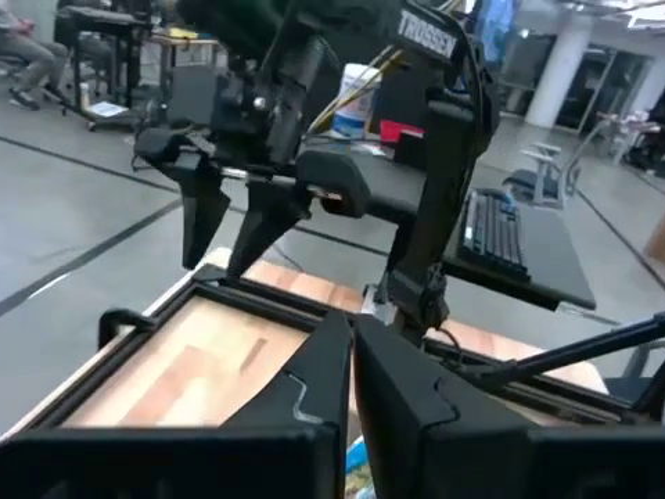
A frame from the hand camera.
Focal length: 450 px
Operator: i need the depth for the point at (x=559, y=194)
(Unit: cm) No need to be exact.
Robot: 364 centimetres
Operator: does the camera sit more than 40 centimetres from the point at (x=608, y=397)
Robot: Yes
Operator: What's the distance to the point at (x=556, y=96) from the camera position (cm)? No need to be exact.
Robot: 519 centimetres
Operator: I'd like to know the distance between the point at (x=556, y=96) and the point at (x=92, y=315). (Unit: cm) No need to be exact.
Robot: 527 centimetres
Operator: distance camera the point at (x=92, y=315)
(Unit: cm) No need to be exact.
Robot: 185 centimetres
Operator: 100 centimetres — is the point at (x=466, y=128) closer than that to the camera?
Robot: Yes
